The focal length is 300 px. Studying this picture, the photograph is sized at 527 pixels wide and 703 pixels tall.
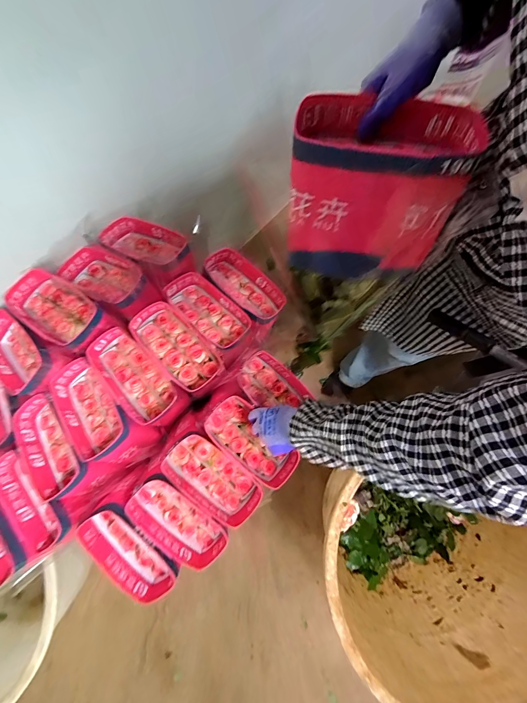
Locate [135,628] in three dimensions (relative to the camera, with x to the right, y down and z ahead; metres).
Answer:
(-0.439, 0.951, 1.045)

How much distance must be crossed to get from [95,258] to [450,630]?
1.42 meters

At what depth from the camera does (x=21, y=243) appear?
0.58 m

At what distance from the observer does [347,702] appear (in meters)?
1.05

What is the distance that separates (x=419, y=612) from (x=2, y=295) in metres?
1.43

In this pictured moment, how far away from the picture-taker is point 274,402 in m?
0.64

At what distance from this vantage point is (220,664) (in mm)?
1024

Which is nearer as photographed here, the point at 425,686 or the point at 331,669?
the point at 425,686

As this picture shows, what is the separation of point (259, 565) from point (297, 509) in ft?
0.78

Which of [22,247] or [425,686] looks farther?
[425,686]

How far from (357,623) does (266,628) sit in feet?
1.35

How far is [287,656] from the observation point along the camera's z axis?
105.1cm

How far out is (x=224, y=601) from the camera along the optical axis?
3.465ft

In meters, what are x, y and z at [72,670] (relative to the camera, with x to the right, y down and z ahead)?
(-0.643, 1.074, 1.025)

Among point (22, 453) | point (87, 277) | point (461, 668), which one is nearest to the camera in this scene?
point (22, 453)

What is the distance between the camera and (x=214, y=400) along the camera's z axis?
0.64 metres

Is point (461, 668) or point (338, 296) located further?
point (461, 668)

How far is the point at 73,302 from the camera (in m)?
0.64

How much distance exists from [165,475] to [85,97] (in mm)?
626

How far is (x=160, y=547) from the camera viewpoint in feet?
1.84

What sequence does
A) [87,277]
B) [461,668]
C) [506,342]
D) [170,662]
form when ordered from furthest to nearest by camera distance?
[170,662] > [461,668] > [87,277] > [506,342]

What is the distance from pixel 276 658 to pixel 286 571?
0.868 feet

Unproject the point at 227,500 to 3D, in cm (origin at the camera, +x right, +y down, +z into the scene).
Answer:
(-7.3, 30.0, 61.2)
